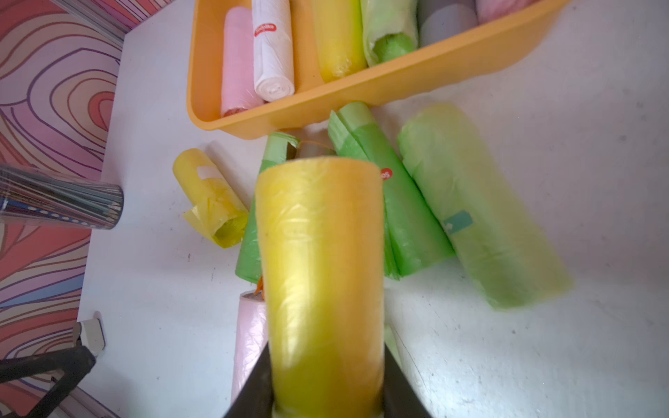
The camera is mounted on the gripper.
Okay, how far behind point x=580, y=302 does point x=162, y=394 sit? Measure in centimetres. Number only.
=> 17.0
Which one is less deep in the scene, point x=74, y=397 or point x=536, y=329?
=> point x=536, y=329
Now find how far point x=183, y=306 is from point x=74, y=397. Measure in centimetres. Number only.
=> 33.4
